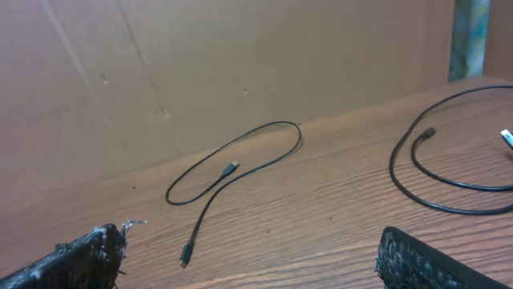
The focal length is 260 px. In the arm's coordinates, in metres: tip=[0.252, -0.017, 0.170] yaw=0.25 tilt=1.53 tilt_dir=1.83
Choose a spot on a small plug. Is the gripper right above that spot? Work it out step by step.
Small plug: at (232, 167)
Going straight down, the gripper lands: below the picture
Error right in the picture ≈ -0.096 m
Error up in the picture ≈ 0.374 m
Picture right, in the arm's axes = (cos(yaw), sin(yaw)) = (cos(0.25), sin(0.25)) = (0.969, 0.247)
Picture up, in the arm's axes = (-sin(yaw), cos(yaw)) = (-0.247, 0.969)
Move = error right × picture right + error up × picture up = -0.096 × (0.969, 0.247) + 0.374 × (-0.247, 0.969) = (-0.185, 0.339) m
Target = tip + move = (0.252, -0.017) + (-0.185, 0.339) = (0.067, 0.322) m
Length of the move = √((-0.185)² + 0.339²) = 0.386 m
Lined up (within 0.02 m)? 0.386 ≥ 0.02, so no
